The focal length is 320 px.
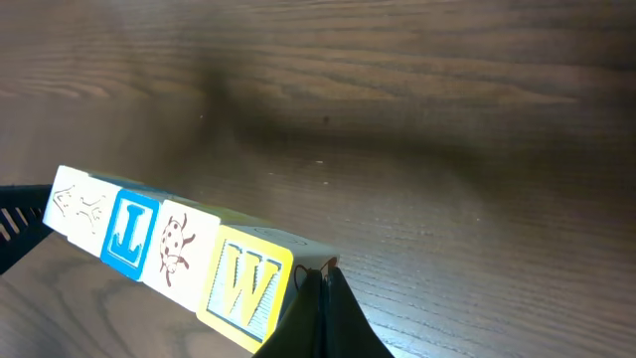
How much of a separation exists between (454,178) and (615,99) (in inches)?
3.81

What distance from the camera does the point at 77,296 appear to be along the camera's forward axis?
1.109 ft

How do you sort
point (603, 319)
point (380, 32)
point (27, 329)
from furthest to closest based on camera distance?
point (27, 329) → point (380, 32) → point (603, 319)

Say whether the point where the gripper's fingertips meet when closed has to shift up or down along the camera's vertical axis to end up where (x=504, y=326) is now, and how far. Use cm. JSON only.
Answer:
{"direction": "down", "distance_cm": 5.1}

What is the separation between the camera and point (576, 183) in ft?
0.600

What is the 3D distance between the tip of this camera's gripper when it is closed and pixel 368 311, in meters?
0.138

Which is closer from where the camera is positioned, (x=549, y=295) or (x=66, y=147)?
(x=549, y=295)

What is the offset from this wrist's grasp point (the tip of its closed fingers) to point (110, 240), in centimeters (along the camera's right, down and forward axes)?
(-8.1, -1.0, 3.2)

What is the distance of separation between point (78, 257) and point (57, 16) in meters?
0.372

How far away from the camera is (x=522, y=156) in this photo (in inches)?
7.74

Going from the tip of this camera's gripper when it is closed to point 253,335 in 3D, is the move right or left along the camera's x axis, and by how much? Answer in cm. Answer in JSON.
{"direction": "left", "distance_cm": 1.7}

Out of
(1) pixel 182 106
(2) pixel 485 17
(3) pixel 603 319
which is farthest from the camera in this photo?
(1) pixel 182 106

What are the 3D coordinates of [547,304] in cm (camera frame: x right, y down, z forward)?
(12.9, 7.1, 17.8)

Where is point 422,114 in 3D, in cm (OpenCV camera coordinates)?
(7.6, -4.4, 22.7)

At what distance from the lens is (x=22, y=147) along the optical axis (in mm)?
443

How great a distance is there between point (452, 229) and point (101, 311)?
33.7cm

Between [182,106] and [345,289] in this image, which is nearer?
[345,289]

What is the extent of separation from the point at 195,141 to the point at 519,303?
28.6 cm

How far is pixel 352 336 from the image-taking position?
0.061m

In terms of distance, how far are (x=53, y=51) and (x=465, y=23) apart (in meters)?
0.543

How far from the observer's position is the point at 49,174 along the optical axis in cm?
40.2

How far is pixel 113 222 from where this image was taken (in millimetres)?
128

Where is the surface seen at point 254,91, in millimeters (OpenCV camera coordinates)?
(-54, -78, 293)

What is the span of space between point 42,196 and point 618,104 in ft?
1.050

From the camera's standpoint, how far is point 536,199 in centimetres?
18.9

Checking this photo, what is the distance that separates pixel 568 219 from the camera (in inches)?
7.13

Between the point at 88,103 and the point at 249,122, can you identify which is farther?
the point at 88,103
